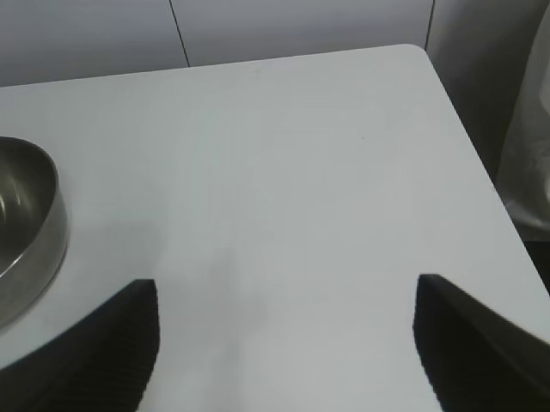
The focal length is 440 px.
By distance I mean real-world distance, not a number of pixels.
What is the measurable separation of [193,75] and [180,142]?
0.509 feet

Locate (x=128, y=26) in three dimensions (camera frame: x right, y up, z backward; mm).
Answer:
(-219, 251, -653)

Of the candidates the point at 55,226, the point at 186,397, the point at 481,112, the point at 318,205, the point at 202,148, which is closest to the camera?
the point at 186,397

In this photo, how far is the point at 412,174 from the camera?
18.45 inches

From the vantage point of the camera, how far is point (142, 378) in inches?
4.30

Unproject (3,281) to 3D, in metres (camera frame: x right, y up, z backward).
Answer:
(-0.203, -0.063, -0.330)

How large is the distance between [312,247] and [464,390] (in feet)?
1.034

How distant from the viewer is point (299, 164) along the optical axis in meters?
0.494

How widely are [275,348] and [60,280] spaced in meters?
0.209

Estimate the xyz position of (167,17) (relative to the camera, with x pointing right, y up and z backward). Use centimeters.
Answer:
(-16.0, 26.0, -64.5)

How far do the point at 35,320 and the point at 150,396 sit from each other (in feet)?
0.428

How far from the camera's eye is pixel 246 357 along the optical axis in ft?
1.117

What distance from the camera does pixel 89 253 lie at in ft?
1.394

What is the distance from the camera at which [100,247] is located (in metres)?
0.429

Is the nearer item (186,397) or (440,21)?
(186,397)

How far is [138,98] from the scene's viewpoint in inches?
24.23

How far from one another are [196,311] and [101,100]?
0.379m

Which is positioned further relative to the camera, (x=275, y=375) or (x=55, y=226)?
(x=55, y=226)

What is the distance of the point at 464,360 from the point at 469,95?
2.435ft

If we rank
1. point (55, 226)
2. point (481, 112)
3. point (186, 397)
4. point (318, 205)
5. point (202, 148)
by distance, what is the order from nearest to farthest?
point (186, 397) → point (55, 226) → point (318, 205) → point (202, 148) → point (481, 112)

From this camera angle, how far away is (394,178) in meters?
0.466

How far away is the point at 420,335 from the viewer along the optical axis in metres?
0.117

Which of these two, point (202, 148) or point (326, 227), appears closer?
point (326, 227)
